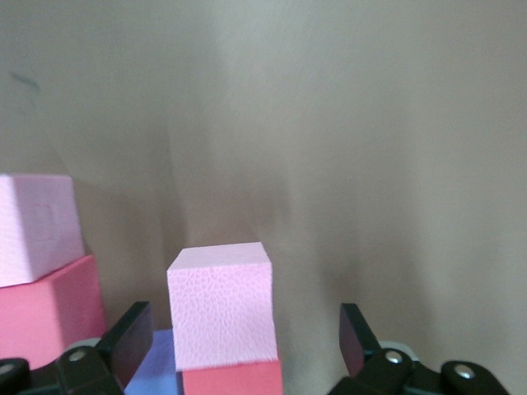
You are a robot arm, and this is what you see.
[request] Does nudging the pink matte foam cube near x=50, y=313 on its right side, as the camera sees it, move it farther or closer, relative to the light blue block near x=154, y=378?
[A] farther [B] closer
[reply] A
[request] If you read the image row by row starting at the top edge, which of the pink block near x=220, y=284 or the light blue block near x=154, y=378 comes up first?
[A] the light blue block [B] the pink block
[reply] B
[request] From the camera's view, to catch the pink matte foam cube near x=50, y=313 before it topples sideways into the light blue block near x=154, y=378, put the support on its left or right side?
[A] right [B] left
[reply] A
